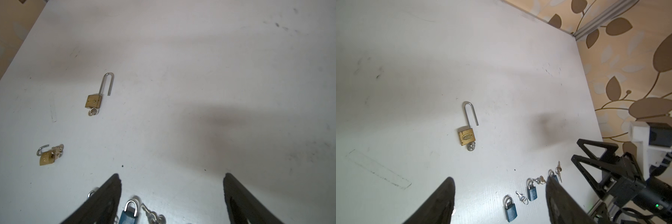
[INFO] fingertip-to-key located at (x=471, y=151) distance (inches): 7.2
